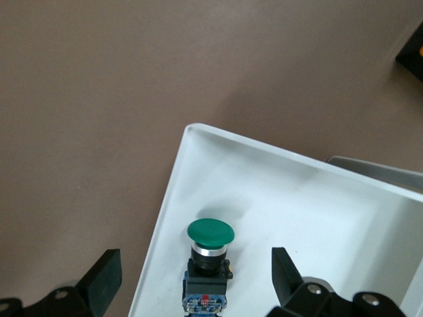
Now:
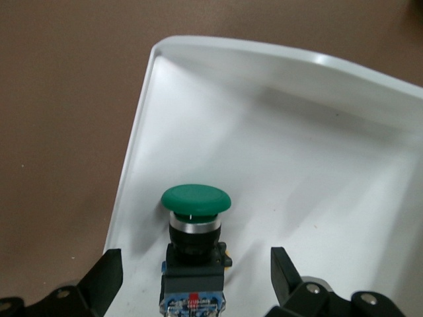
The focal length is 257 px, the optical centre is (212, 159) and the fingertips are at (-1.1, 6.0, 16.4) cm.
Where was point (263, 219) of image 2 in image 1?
[258, 245]
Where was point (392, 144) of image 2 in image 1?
[359, 194]
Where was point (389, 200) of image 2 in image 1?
[355, 234]
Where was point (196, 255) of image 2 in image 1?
[208, 270]
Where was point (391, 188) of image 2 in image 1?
[358, 226]
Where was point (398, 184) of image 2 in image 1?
[363, 223]
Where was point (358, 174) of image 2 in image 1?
[333, 213]
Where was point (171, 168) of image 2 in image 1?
[194, 207]
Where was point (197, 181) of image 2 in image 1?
[211, 216]
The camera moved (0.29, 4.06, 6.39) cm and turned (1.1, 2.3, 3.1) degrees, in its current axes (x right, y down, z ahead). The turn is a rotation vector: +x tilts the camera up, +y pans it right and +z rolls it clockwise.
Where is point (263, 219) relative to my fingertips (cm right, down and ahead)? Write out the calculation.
In image 1: (258, 245)
Lens distortion: small
With the camera's turn undone = (258, 245) rotated by (-1.1, -2.3, -3.1) degrees = (252, 248)
Shift in y = 248 - 219 = 29 px
Pixels from centre = 248 - 159 = 89 px
Depth = (focal length · move down - pixels from centre · move ahead) / shift = (257 · 4.06 - 89 · 6.39) / 29 = (1043.42 - 568.71) / 29 = 474.71 / 29 = 16.4 cm
Right of the camera = (x - centre x) · depth / focal length = (263 - 212) · 16.4 / 257 = 3.3 cm
Down from the camera = (y - centre y) · depth / focal length = (219 - 159) · 16.4 / 257 = 3.8 cm
From the fingertips = (right, down, depth) - fingertips = (3.3, 3.8, 16.4) - (-1.1, 6.0, 16.4) = (4.4, -2.2, 0.0) cm
Between the fingers? no
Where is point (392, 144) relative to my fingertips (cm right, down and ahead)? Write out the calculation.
In image 1: (359, 194)
Lens distortion: small
With the camera's turn undone = (359, 194) rotated by (-1.1, -2.3, -3.1) degrees = (348, 191)
Shift in y = 191 - 144 = 47 px
Pixels from centre = 191 - 159 = 32 px
Depth = (focal length · move down - pixels from centre · move ahead) / shift = (257 · 4.06 - 32 · 6.39) / 47 = (1043.42 - 204.48) / 47 = 838.94 / 47 = 17.8 cm
Right of the camera = (x - centre x) · depth / focal length = (392 - 212) · 17.8 / 257 = 12.5 cm
Down from the camera = (y - centre y) · depth / focal length = (144 - 159) · 17.8 / 257 = -1.0 cm
From the fingertips = (right, down, depth) - fingertips = (12.5, -1.0, 17.8) - (-1.1, 6.0, 16.4) = (13.6, -7.0, 1.4) cm
Between the fingers? no
